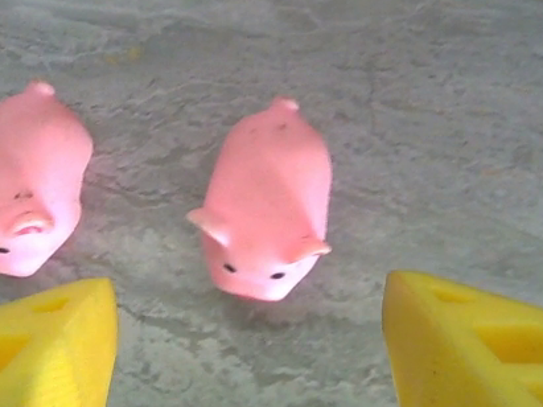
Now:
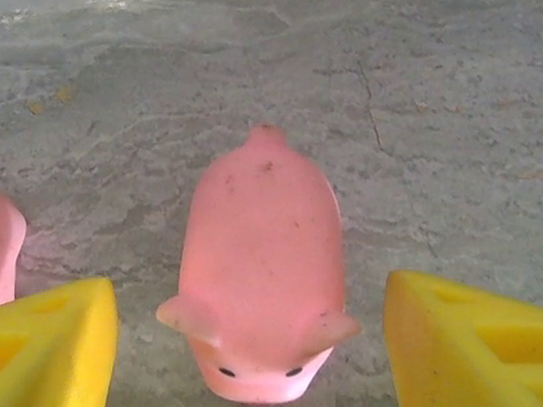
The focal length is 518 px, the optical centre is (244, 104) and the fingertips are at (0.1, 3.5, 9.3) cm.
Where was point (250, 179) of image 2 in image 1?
[268, 133]
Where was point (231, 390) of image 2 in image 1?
[230, 284]
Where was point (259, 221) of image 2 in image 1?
[270, 164]
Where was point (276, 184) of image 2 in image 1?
[287, 139]
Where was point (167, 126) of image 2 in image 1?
[210, 90]
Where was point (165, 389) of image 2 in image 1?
[180, 285]
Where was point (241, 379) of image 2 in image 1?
[238, 275]
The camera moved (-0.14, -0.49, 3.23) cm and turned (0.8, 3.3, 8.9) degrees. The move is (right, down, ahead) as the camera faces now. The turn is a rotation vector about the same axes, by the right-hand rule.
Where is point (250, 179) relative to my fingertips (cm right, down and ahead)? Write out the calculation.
In image 1: (268, 133)
Lens distortion: small
With the camera's turn undone = (268, 133) rotated by (-0.8, -3.3, -8.9) degrees = (243, 138)
Disparity in y = 138 - 179 = -41 px
Pixels from centre = 138 - 104 = 34 px
Depth = (focal length * move down - pixels from centre * move ahead) / disparity = (518 * (-0.49) - 34 * 3.23) / (-41) = (-253.82 - 109.82) / (-41) = -363.64 / (-41) = 8.9 cm
Right of the camera = (x - centre x) * depth / focal length = (250 - 244) * 8.9 / 518 = 0.1 cm
Down from the camera = (y - centre y) * depth / focal length = (179 - 104) * 8.9 / 518 = 1.3 cm
Offset = (right, down, depth) - fingertips = (0.1, 1.3, 8.9) - (0.1, 3.5, 9.3) = (0.0, -2.2, -0.4) cm
Between the fingers? no
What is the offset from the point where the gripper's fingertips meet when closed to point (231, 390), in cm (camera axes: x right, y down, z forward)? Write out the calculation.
In image 1: (230, 284)
Lens distortion: small
With the camera's turn undone = (230, 284) rotated by (-0.8, -3.3, -8.9) degrees = (229, 295)
Disparity in y = 295 - 390 = -95 px
Pixels from centre = 295 - 104 = 191 px
Depth = (focal length * move down - pixels from centre * move ahead) / disparity = (518 * (-0.49) - 191 * 3.23) / (-95) = (-253.82 - 616.93) / (-95) = -870.75 / (-95) = 9.2 cm
Right of the camera = (x - centre x) * depth / focal length = (231 - 244) * 9.2 / 518 = -0.2 cm
Down from the camera = (y - centre y) * depth / focal length = (390 - 104) * 9.2 / 518 = 5.1 cm
Offset = (right, down, depth) - fingertips = (-0.2, 5.1, 9.2) - (0.1, 3.5, 9.3) = (-0.3, 1.6, -0.1) cm
Between the fingers? maybe
